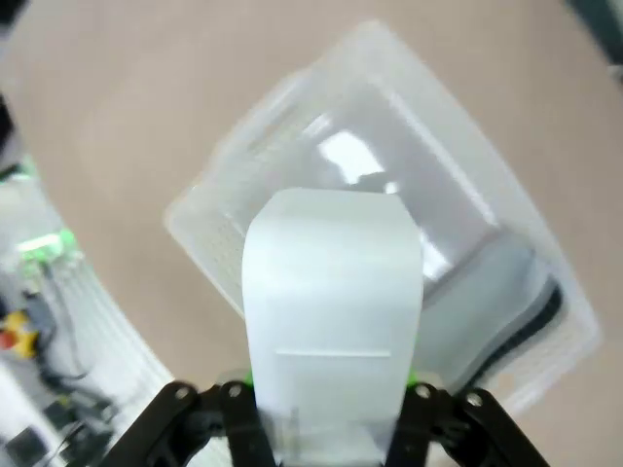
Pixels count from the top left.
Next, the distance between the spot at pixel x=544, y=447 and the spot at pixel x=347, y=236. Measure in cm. 42.4
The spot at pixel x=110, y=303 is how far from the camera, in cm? 52.7
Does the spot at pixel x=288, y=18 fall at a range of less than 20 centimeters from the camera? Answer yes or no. no
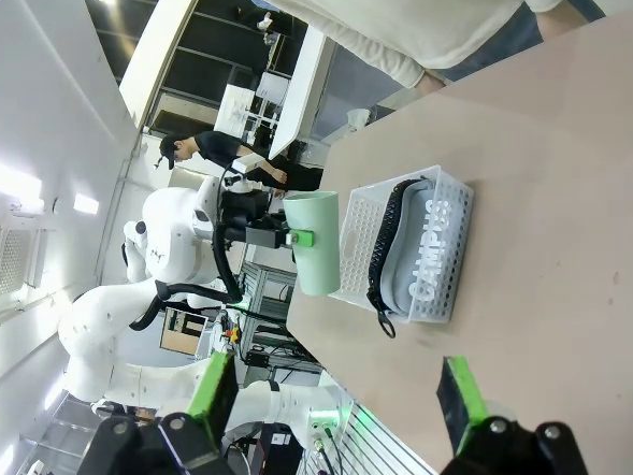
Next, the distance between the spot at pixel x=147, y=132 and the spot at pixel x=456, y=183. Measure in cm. 524.2
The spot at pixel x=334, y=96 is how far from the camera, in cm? 225.5
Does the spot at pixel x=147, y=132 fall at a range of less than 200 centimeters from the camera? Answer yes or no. no
